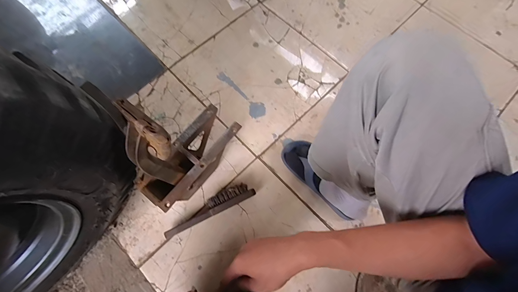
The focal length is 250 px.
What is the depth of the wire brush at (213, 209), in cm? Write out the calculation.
Edge pixels: (163, 235), (253, 188)
Real span across the view ≈ 26.0 cm
Span in the image = sqrt((253 - 163)^2 + (235 - 188)^2) = 102 px
Distance = focal length * real span / span in the image = 250 * 26.0 / 102 = 63.7 cm
